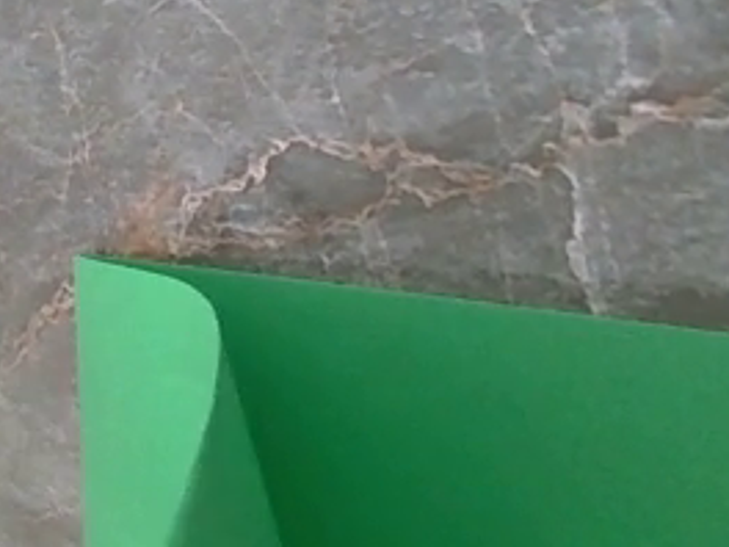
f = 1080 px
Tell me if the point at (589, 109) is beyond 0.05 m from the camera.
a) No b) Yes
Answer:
b
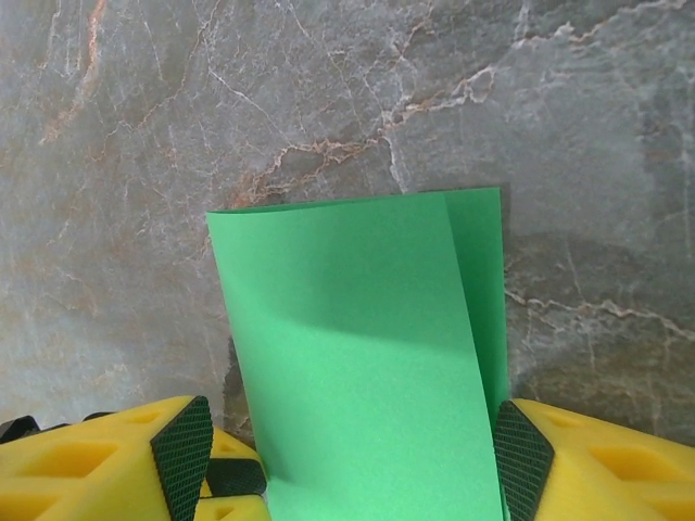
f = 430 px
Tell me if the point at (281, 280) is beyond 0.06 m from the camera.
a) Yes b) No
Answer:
a
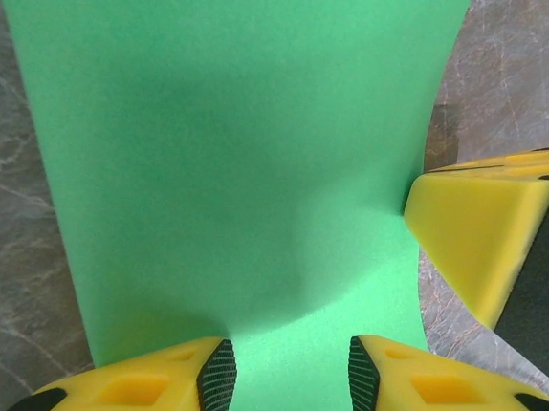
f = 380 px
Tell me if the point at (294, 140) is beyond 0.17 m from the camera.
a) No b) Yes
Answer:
a
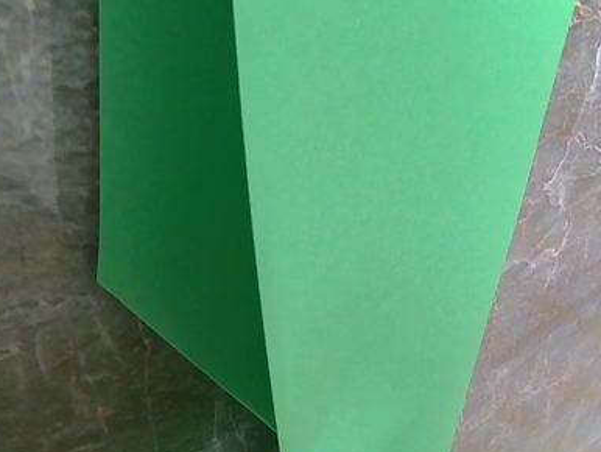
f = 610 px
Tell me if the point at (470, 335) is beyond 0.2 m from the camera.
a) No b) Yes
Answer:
a
